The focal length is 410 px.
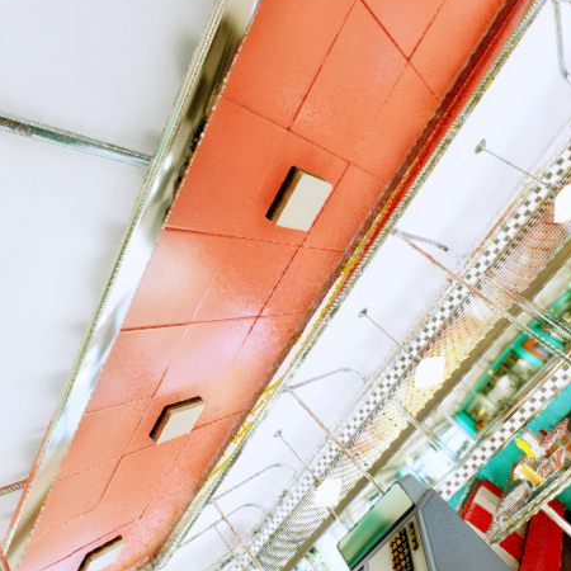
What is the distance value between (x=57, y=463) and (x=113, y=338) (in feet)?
3.04

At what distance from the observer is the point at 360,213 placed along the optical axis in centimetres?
327

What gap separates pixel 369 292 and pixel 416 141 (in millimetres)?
1596

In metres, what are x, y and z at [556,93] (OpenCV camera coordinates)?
(2.72, -1.92, 3.93)

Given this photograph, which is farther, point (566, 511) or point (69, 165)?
point (566, 511)

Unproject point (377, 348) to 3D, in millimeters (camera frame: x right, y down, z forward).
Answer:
(1228, 835, 5205)

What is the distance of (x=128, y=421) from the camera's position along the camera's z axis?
9.63ft

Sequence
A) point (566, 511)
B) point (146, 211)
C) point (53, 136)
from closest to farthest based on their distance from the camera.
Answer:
point (53, 136) → point (146, 211) → point (566, 511)

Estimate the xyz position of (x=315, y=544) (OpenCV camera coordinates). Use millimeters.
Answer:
(478, 4019, 6035)

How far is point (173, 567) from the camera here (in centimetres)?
578

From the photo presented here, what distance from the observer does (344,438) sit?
223 inches

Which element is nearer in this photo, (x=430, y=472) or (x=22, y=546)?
(x=22, y=546)

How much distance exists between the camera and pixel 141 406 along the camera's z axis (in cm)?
292

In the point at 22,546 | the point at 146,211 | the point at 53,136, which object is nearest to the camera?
the point at 53,136

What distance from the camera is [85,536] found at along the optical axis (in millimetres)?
3645

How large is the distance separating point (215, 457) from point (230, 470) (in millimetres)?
222

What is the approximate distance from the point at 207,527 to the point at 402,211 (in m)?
5.24

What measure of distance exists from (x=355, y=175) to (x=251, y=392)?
2.38m

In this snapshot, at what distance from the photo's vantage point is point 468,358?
4604 millimetres

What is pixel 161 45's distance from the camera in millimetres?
1436

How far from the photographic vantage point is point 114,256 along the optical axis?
176 centimetres

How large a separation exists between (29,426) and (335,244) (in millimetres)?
2306
